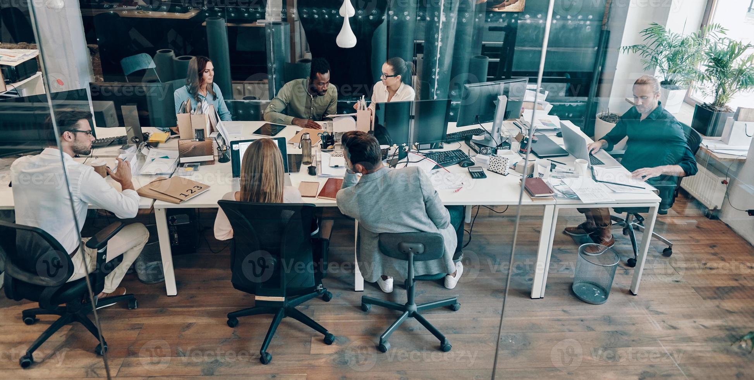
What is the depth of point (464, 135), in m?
3.457
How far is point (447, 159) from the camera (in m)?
3.189
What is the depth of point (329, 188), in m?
2.809
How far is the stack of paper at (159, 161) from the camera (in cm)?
299.2
